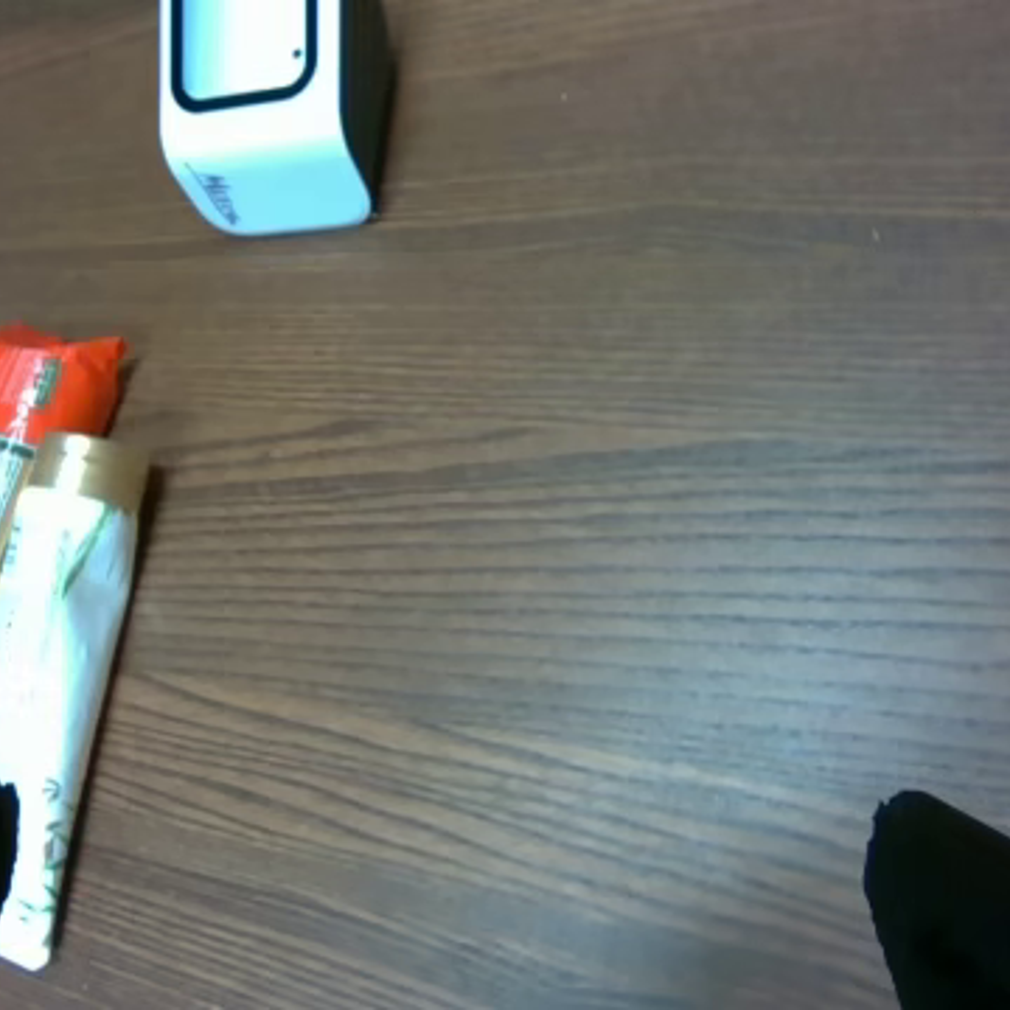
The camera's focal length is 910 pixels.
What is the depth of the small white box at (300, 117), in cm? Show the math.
Physical size ≈ 10.1 cm
Edges: (161, 117), (385, 117)
Size in the image = 385 - 161 = 224 px
Depth = focal length × physical size / size in the image = 910 × 10.1 / 224 = 41.0 cm
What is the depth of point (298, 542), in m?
0.388
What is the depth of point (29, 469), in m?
0.403
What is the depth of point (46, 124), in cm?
53.0
